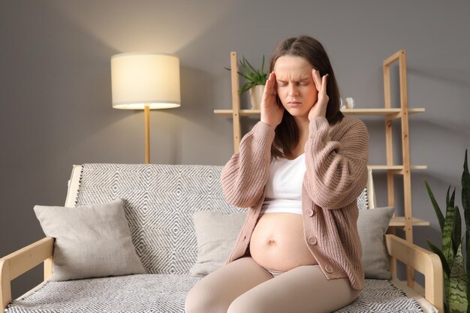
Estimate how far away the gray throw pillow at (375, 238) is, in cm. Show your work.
Endpoints: (376, 207), (372, 279)
True size ≈ 28.2 cm
Size in pixels = √((376 − 372)² + (279 − 207)²) = 72 px
Focal length ≈ 580 px
Depth = focal length × true size / size in pixels = 580 × 28.2 / 72 = 227.2 cm
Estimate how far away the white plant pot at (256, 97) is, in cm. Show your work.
Endpoints: (258, 85), (253, 109)
True size ≈ 14.6 cm
Size in pixels = √((258 − 253)² + (109 − 85)²) = 25 px
Depth = focal length × true size / size in pixels = 580 × 14.6 / 25 = 338.7 cm
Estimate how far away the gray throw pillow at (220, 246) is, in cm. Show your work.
Endpoints: (203, 210), (203, 276)
True size ≈ 26.8 cm
Size in pixels = 276 − 210 = 66 px
Depth = focal length × true size / size in pixels = 580 × 26.8 / 66 = 235.5 cm
